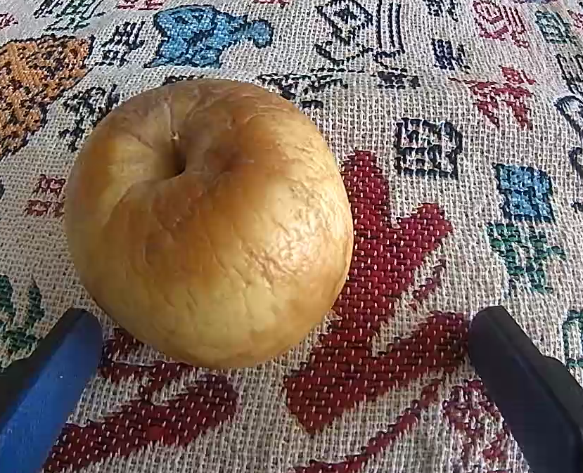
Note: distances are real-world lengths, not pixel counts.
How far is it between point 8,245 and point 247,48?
0.125 meters

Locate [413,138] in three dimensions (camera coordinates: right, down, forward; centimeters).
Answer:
(4.1, -3.3, 14.0)

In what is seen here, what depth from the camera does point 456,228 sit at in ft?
0.424

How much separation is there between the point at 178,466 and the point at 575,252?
0.442 ft

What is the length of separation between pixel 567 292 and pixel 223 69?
0.498ft

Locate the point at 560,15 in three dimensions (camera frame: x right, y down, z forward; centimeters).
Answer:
(15.9, -12.4, 19.3)

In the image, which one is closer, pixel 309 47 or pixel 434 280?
pixel 434 280

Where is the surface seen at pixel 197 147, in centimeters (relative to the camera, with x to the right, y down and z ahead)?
(-1.8, -1.7, 8.2)

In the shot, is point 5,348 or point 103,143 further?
point 5,348

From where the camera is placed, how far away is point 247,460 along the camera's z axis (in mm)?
97

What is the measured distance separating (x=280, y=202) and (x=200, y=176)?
0.051ft

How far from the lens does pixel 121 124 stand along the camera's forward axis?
0.281 ft

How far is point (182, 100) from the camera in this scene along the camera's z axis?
0.286ft

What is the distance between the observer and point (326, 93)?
0.146 metres

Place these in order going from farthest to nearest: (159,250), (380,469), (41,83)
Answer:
(41,83) > (380,469) > (159,250)

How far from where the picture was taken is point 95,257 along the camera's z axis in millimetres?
76

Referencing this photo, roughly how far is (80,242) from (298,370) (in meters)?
0.062

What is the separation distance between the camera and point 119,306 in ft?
0.254

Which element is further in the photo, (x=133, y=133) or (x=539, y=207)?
(x=539, y=207)

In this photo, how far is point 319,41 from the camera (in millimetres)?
177

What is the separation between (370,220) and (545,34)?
160 millimetres

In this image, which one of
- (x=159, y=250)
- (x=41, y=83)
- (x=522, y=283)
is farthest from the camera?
(x=41, y=83)

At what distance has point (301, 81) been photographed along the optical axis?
152 mm
